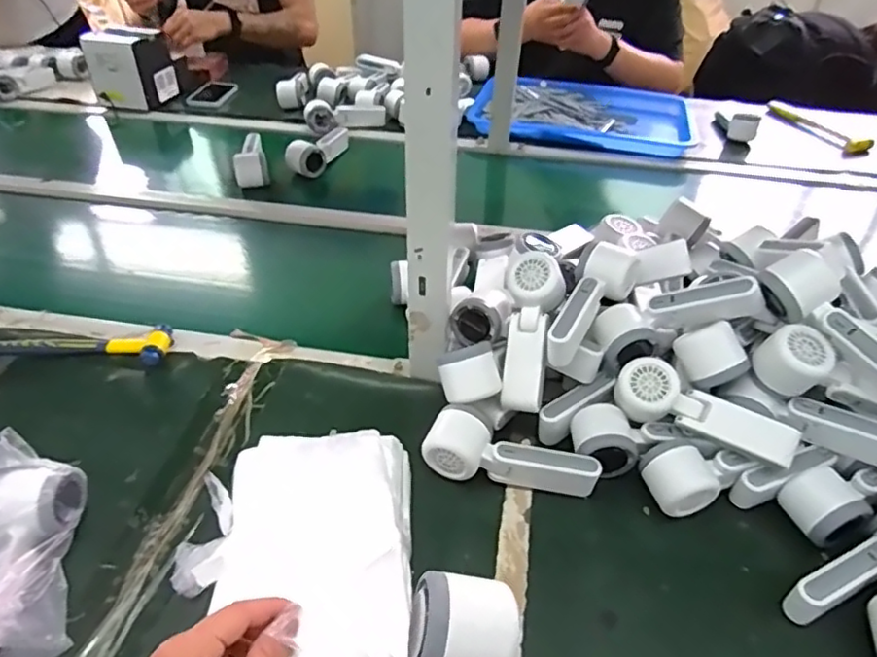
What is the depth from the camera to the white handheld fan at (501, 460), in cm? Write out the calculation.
Edge pixels: (430, 427), (591, 494)
Real size across the line of sight ≈ 17.2 cm
Size in the image = sqrt((591 - 430)^2 + (494 - 427)^2) = 174 px
Focal length ≈ 600 px
Distance = focal length * real size / size in the image = 600 * 17.2 / 174 = 59.3 cm
